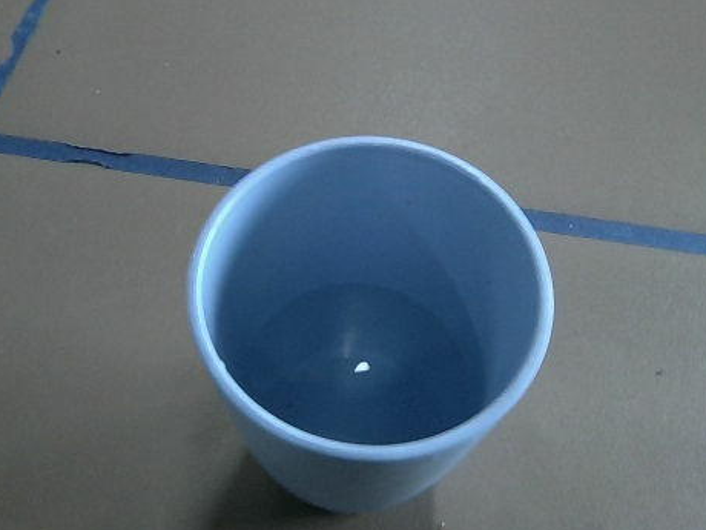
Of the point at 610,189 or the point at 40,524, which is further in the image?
the point at 610,189

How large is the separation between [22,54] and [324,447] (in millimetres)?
280

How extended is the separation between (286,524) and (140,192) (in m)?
0.14

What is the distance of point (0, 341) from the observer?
0.25m

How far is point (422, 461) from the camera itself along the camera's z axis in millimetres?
139

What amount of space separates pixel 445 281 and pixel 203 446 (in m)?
0.10

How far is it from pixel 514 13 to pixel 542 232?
13.2 cm

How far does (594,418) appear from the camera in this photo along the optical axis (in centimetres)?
25.0

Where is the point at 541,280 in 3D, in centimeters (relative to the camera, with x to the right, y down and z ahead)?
(4.0, 0.3, 15.4)

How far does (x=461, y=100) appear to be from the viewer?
0.33 metres

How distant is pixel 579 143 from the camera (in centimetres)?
31.5

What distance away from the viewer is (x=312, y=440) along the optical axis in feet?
0.43

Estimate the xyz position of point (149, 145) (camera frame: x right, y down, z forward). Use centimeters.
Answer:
(-8.8, -5.2, 30.3)

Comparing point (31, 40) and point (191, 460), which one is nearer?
point (191, 460)

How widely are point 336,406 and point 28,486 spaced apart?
103 millimetres

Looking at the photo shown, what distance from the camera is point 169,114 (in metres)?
0.31

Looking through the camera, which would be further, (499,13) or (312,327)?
(499,13)

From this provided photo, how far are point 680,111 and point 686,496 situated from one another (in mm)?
176

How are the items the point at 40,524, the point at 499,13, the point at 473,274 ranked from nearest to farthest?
1. the point at 473,274
2. the point at 40,524
3. the point at 499,13

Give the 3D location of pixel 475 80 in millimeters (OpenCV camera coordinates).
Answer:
(57, -86, 332)

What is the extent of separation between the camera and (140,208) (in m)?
0.29

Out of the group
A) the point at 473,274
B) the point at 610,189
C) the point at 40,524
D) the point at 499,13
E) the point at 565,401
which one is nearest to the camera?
the point at 473,274

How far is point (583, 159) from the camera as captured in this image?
0.31 metres
